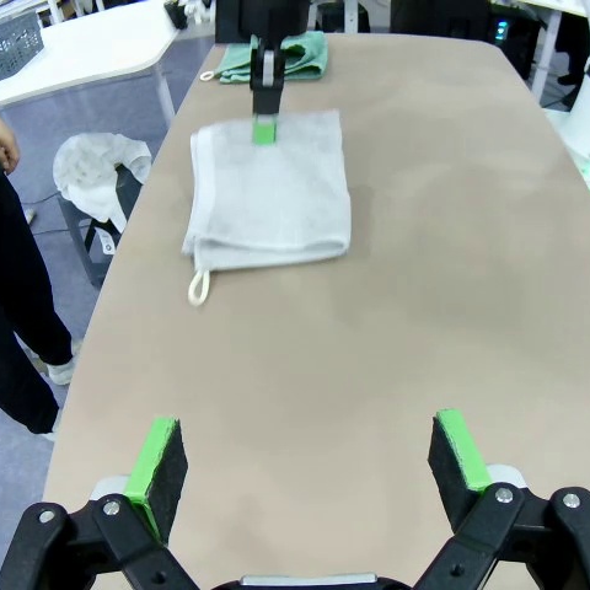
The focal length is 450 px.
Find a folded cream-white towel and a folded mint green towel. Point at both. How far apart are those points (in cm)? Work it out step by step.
Folded cream-white towel: pixel (272, 191), depth ≈ 46.5 cm
Folded mint green towel: pixel (305, 52), depth ≈ 67.6 cm
Difference across the image ≈ 30.8 cm
Depth difference = 67.6 - 46.5 = 21.1 cm
Distance = √(difference across the image² + depth difference²) = √(30.8² + 21.1²) = 37.3 cm
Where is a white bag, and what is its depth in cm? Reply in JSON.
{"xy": [92, 160], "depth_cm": 126.3}
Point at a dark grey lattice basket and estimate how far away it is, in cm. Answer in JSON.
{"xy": [0, 47], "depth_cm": 86.4}
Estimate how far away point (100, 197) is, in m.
1.252
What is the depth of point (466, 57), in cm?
73.4
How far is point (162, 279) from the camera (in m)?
0.449
